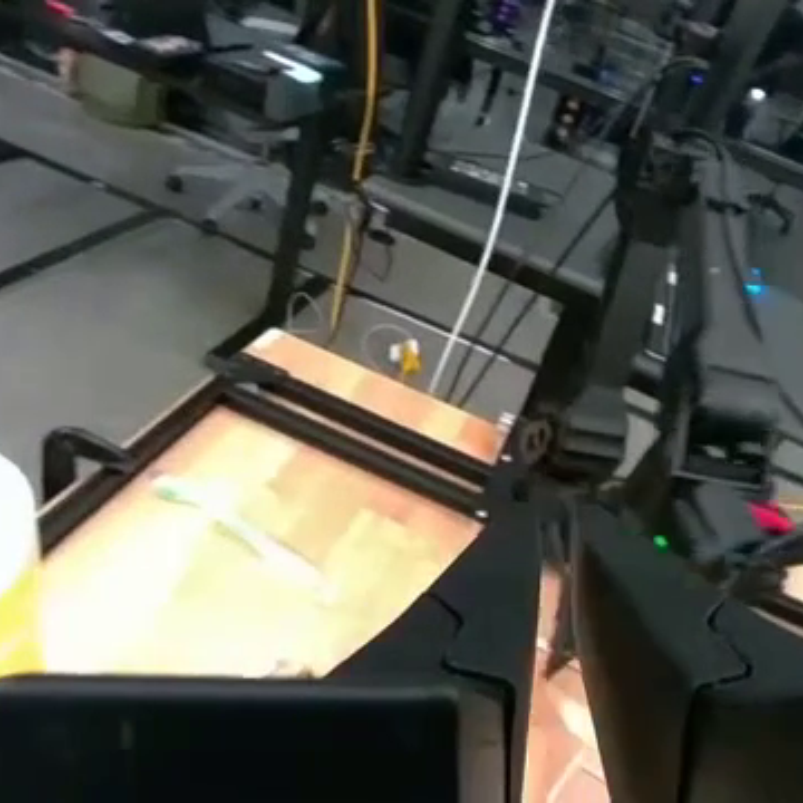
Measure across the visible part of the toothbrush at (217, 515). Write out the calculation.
Physical size ≈ 18.9 cm
Endpoints: (156, 477), (324, 583)
Size in pixels = √((324 − 156)² + (583 − 477)²) = 199 px
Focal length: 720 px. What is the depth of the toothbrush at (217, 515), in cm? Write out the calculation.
Depth = focal length × physical size / size in pixels = 720 × 18.9 / 199 = 68.4 cm
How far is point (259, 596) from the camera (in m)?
0.608
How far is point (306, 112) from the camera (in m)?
1.996
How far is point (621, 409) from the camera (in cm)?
68.6
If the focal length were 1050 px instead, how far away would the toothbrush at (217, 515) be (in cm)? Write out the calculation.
Depth = focal length × physical size / size in pixels = 1050 × 18.9 / 199 = 99.7 cm
